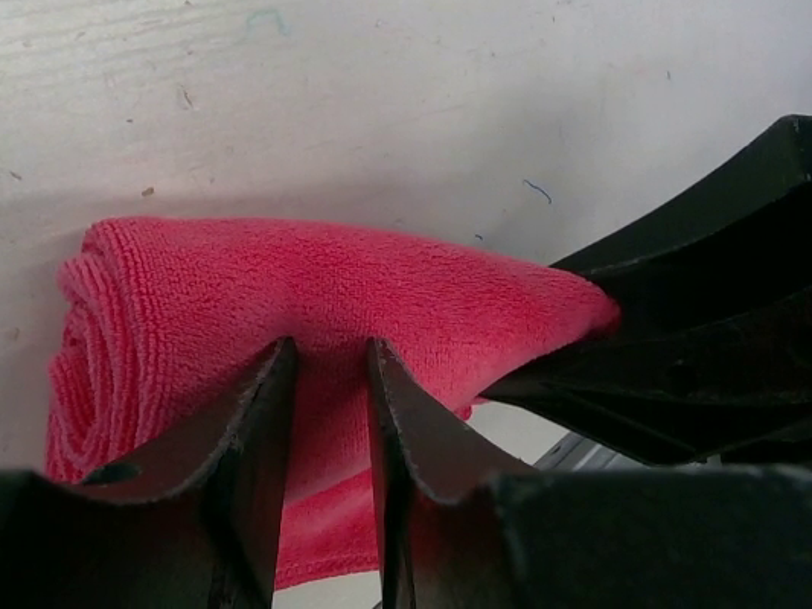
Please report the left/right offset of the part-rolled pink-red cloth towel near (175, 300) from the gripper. left: 3.2 cm
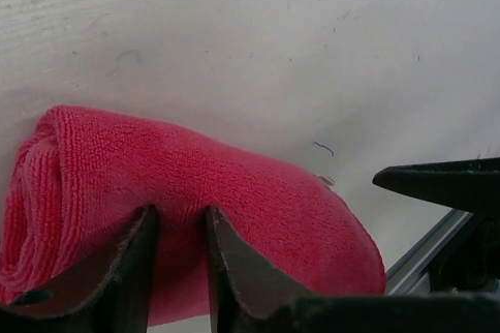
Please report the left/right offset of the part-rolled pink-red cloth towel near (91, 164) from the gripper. left: 2.8 cm
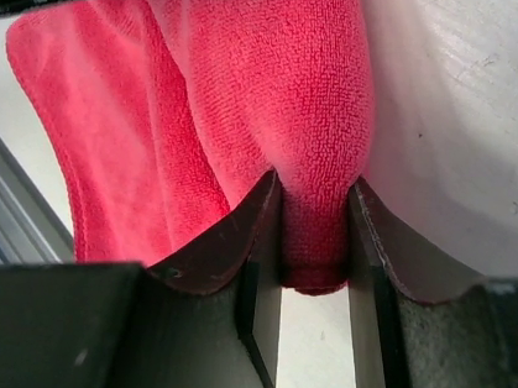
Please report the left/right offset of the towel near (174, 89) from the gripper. left: 5.1 cm
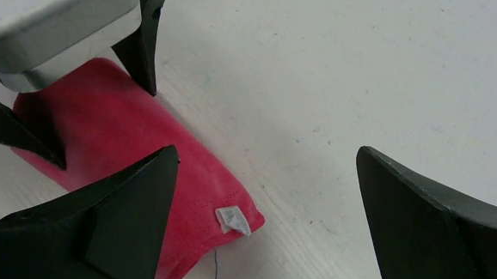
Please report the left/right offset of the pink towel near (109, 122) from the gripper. left: 9.2 cm
